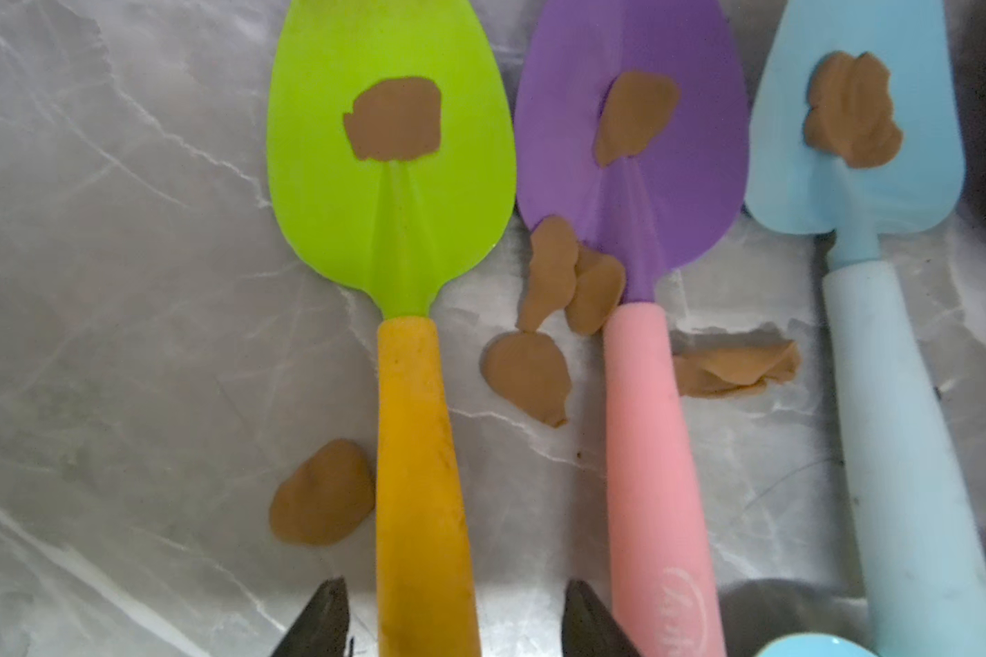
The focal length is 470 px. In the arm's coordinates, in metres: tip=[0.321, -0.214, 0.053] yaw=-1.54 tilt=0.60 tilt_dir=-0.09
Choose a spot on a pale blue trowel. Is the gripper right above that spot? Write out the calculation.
Pale blue trowel: at (854, 10)
Spot straight below the gripper: (452, 611)
Error right in the picture ≈ 0.124 m
Error up in the picture ≈ 0.150 m
Picture right, in the arm's axes = (cos(yaw), sin(yaw)) = (cos(-1.54), sin(-1.54)) = (0.031, -1.000)
Picture up, in the arm's axes = (-sin(yaw), cos(yaw)) = (1.000, 0.031)
Move = error right × picture right + error up × picture up = 0.124 × (0.031, -1.000) + 0.150 × (1.000, 0.031) = (0.154, -0.119) m
New position = tip + move = (0.321, -0.214) + (0.154, -0.119) = (0.475, -0.333) m
Distance to move = √(0.154² + (-0.119)²) = 0.195 m
Lined up (within 0.02 m)? 0.195 ≥ 0.02, so no
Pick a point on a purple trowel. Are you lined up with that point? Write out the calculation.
Purple trowel: at (652, 47)
Spot straight below the gripper: (452, 611)
Error right in the picture ≈ 0.063 m
Error up in the picture ≈ 0.141 m
Picture right, in the arm's axes = (cos(yaw), sin(yaw)) = (cos(-1.54), sin(-1.54)) = (0.031, -1.000)
Picture up, in the arm's axes = (-sin(yaw), cos(yaw)) = (1.000, 0.031)
Move = error right × picture right + error up × picture up = 0.063 × (0.031, -1.000) + 0.141 × (1.000, 0.031) = (0.143, -0.059) m
New position = tip + move = (0.321, -0.214) + (0.143, -0.059) = (0.464, -0.273) m
Distance to move = √(0.143² + (-0.059)²) = 0.155 m
Lined up (within 0.02 m)? 0.155 ≥ 0.02, so no
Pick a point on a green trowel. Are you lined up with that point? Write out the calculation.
Green trowel: at (389, 226)
Spot straight below the gripper: (452, 611)
Error right in the picture ≈ -0.016 m
Error up in the picture ≈ 0.090 m
Picture right, in the arm's axes = (cos(yaw), sin(yaw)) = (cos(-1.54), sin(-1.54)) = (0.031, -1.000)
Picture up, in the arm's axes = (-sin(yaw), cos(yaw)) = (1.000, 0.031)
Move = error right × picture right + error up × picture up = -0.016 × (0.031, -1.000) + 0.090 × (1.000, 0.031) = (0.090, 0.019) m
New position = tip + move = (0.321, -0.214) + (0.090, 0.019) = (0.411, -0.195) m
Distance to move = √(0.090² + 0.019²) = 0.092 m
Lined up (within 0.02 m)? 0.092 ≥ 0.02, so no
